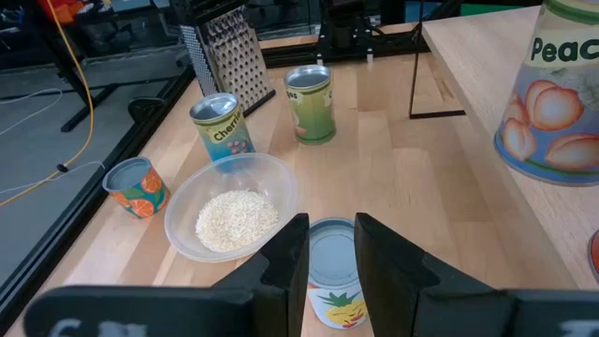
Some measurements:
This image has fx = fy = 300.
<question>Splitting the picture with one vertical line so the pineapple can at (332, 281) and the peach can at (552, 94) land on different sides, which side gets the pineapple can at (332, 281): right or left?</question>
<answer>Left.</answer>
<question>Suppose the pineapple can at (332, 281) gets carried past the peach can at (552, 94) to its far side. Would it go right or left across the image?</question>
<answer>Right.</answer>
